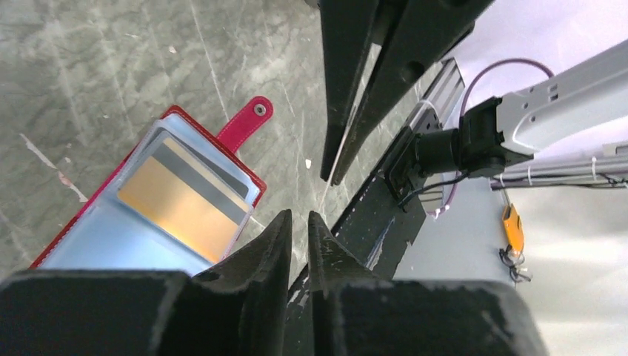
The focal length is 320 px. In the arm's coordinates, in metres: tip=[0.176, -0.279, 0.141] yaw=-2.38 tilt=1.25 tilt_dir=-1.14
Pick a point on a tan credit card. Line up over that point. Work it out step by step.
Tan credit card: pixel (175, 192)
Going straight down, the gripper lands at: (192, 229)
Offset right in the picture ≈ -0.015 m
Offset up in the picture ≈ 0.025 m
Picture right, in the arm's axes = (cos(yaw), sin(yaw)) = (cos(-2.38), sin(-2.38)) = (-0.724, -0.690)
Picture up, in the arm's axes = (-sin(yaw), cos(yaw)) = (0.690, -0.724)
Move = offset right × picture right + offset up × picture up = -0.015 × (-0.724, -0.690) + 0.025 × (0.690, -0.724) = (0.028, -0.008) m
New position = tip + move = (0.176, -0.279) + (0.028, -0.008) = (0.204, -0.287) m
Distance to move = √(0.028² + (-0.008)²) = 0.029 m
Lined up to begin with (within 0.02 m)? 0.029 ≥ 0.02, so no
